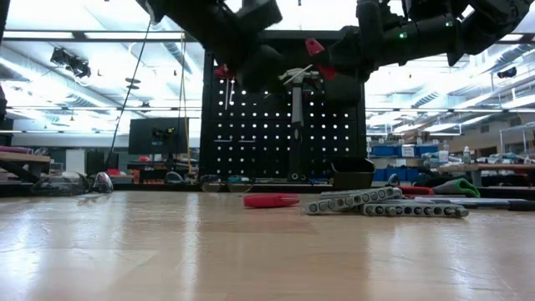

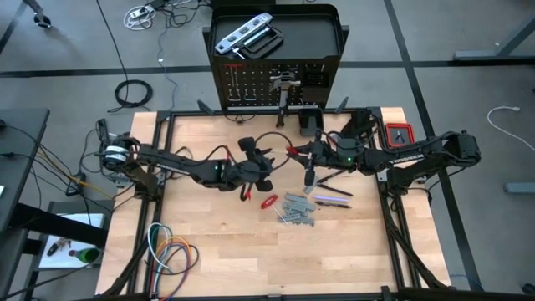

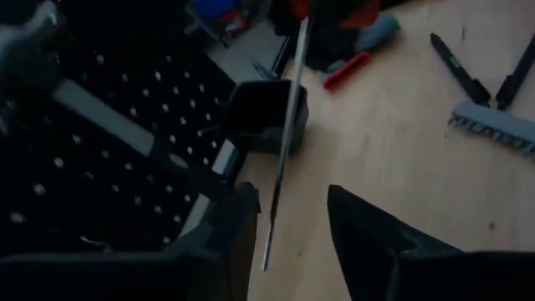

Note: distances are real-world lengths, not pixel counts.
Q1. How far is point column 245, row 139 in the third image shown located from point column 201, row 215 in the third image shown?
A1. ~14.3 centimetres

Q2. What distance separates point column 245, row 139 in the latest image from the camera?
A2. ~36.7 centimetres

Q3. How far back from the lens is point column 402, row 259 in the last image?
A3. ~5.9 centimetres

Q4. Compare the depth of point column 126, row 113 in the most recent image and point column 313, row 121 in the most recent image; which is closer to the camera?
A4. point column 126, row 113 in the most recent image

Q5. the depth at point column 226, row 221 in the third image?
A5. ~7.4 centimetres

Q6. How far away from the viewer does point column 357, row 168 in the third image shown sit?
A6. ~31.7 centimetres

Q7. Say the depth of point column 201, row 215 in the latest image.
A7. ~41.4 centimetres

